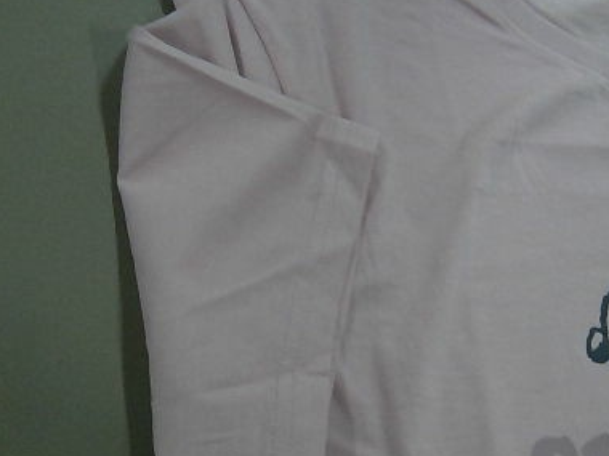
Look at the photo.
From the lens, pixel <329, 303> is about 28 cm away.
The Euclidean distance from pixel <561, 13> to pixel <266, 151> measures 18 cm.
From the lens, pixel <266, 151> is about 29 cm away.
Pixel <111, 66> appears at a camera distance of 29 cm.
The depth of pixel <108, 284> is 26 cm.
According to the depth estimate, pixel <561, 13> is 38 cm from the camera.
